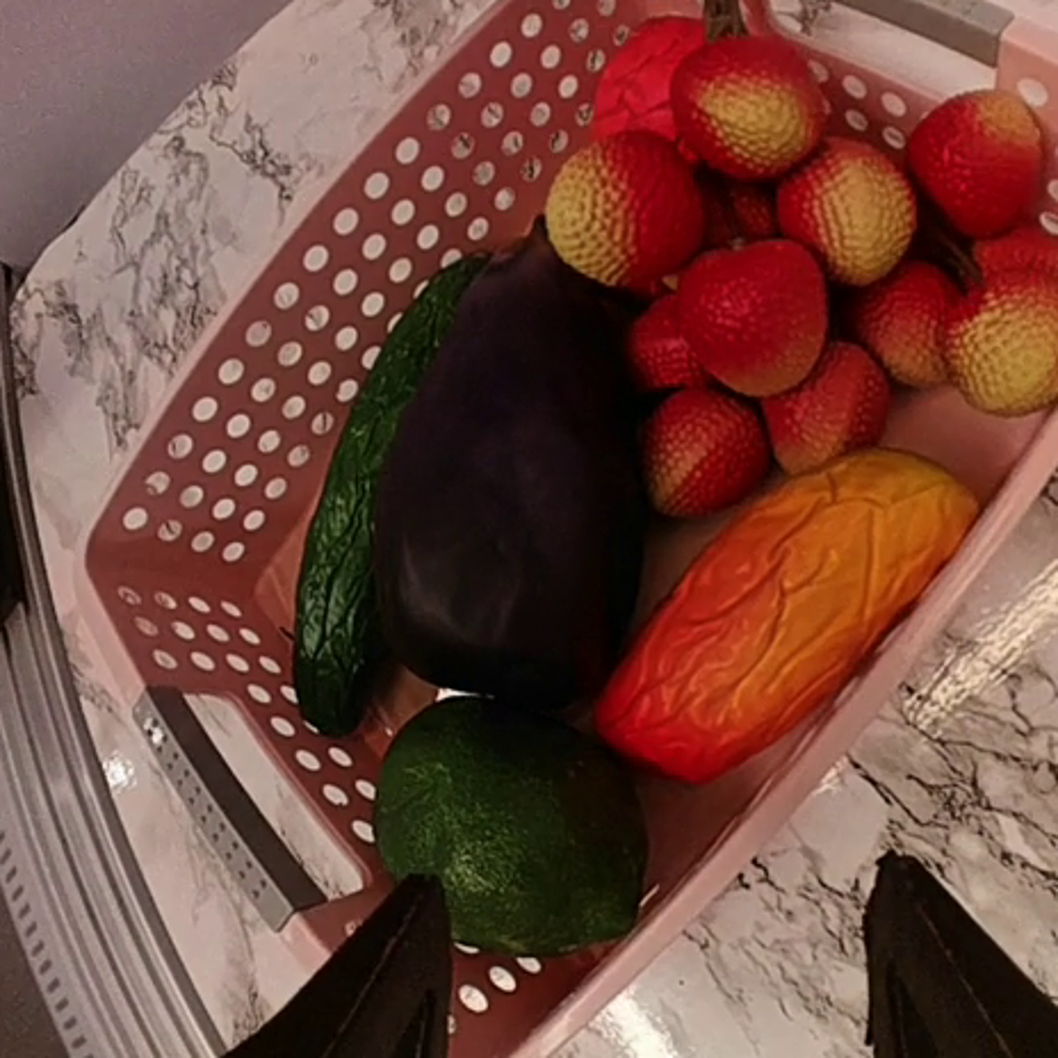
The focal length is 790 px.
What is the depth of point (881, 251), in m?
0.18
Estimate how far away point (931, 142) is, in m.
0.18
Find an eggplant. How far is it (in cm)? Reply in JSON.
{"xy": [511, 495], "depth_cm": 18.5}
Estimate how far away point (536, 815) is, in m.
0.17
